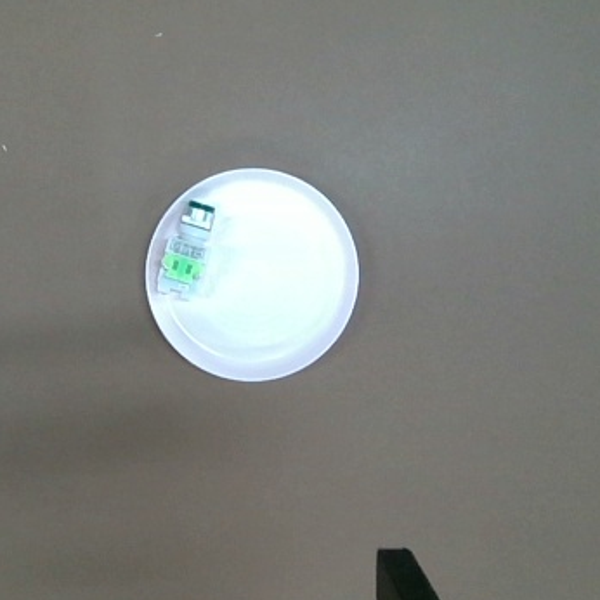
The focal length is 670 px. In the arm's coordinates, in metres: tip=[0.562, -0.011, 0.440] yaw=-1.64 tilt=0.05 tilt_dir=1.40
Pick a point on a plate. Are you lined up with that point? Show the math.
Plate: pixel (267, 307)
Spot straight below the gripper: (232, 329)
Offset right in the picture ≈ 0.033 m
Offset up in the picture ≈ 0.020 m
Picture right, in the arm's axes = (cos(yaw), sin(yaw)) = (cos(-1.64), sin(-1.64)) = (-0.069, -0.998)
Picture up, in the arm's axes = (-sin(yaw), cos(yaw)) = (0.998, -0.069)
Move = offset right × picture right + offset up × picture up = 0.033 × (-0.069, -0.998) + 0.020 × (0.998, -0.069) = (0.018, -0.034) m
Target = tip + move = (0.562, -0.011) + (0.018, -0.034) = (0.580, -0.045) m
Distance to move = √(0.018² + (-0.034)²) = 0.038 m
Lined up (within 0.02 m)? 0.038 ≥ 0.02, so no
